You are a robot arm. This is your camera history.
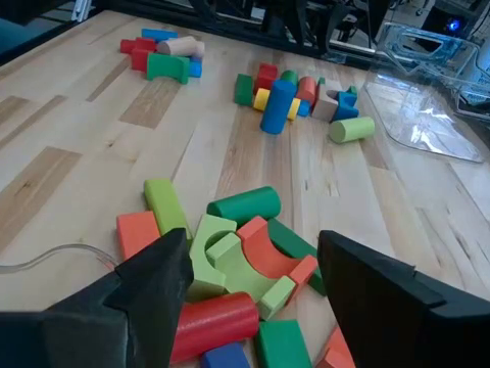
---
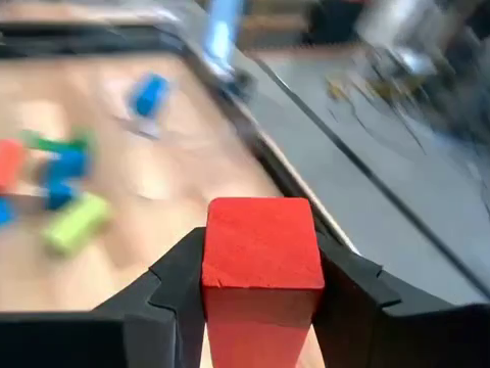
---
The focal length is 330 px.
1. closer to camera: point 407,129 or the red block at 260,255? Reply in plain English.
The red block at 260,255, I think.
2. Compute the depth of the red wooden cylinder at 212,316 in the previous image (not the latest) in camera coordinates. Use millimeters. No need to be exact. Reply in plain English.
Close to 200 mm.
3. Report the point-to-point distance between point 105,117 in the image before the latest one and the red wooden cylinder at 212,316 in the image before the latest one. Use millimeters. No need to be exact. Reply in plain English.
They're about 281 mm apart.
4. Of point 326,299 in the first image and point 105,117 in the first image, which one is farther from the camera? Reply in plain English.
point 105,117 in the first image
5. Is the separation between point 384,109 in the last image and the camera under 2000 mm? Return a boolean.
False
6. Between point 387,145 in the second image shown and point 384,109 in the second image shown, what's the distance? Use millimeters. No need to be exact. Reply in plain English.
It comes to 458 mm.
